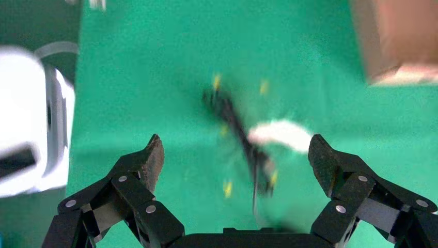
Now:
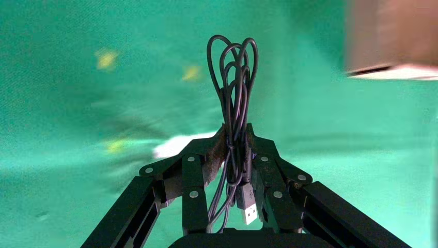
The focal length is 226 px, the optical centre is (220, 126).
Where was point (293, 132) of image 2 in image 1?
[335, 123]
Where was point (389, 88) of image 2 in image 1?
[403, 92]
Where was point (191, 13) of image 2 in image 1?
[261, 54]
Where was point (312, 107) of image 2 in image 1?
[346, 106]
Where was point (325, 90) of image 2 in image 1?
[353, 95]
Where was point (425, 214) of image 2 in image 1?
out of view
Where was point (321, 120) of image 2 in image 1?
[354, 115]
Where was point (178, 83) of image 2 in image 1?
[257, 94]
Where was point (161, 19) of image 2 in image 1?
[245, 59]
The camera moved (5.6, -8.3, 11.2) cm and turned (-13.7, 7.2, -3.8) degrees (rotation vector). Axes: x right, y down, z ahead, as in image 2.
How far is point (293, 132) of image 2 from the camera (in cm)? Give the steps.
In image 1: (335, 123)
Lens distortion: small
With the camera's turn undone = (335, 123) rotated by (13.7, -7.2, 3.8) degrees = (305, 76)
Disparity in y = 76 − 132 = -56 px
Pixels from centre = 76 − 126 = -50 px
Depth = (focal length × move down − pixels from centre × move ahead) ÷ disparity = (226 × (-8.3) − (-50) × 11.2) ÷ (-56) = (-1875.8 − (-560)) ÷ (-56) = -1315.8 ÷ (-56) = 23.5 cm
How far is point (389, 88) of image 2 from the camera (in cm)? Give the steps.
In image 1: (403, 92)
Lens distortion: small
With the camera's turn undone = (403, 92) rotated by (13.7, -7.2, 3.8) degrees = (372, 51)
Disparity in y = 51 − 88 = -37 px
Pixels from centre = 51 − 126 = -75 px
Depth = (focal length × move down − pixels from centre × move ahead) ÷ disparity = (226 × (-8.3) − (-75) × 11.2) ÷ (-37) = (-1875.8 − (-840)) ÷ (-37) = -1035.8 ÷ (-37) = 28.0 cm
